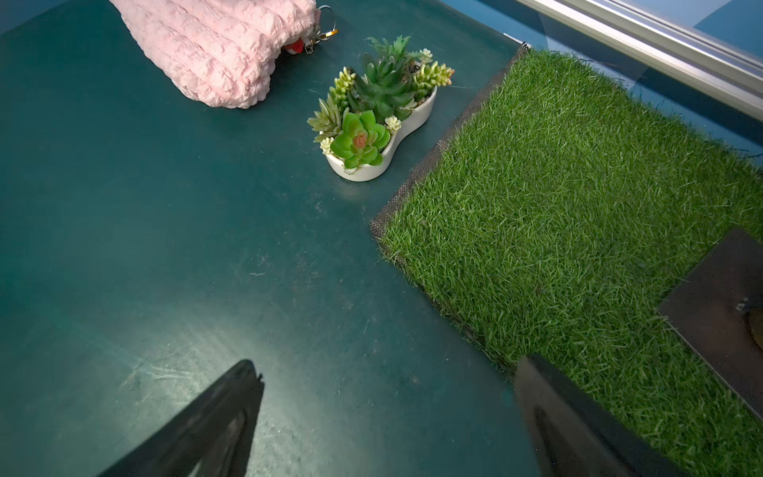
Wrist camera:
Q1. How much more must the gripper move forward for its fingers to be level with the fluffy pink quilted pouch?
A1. roughly 28.8 centimeters

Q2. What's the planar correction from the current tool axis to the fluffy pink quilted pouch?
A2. left 19.1 centimeters; up 12.5 centimeters

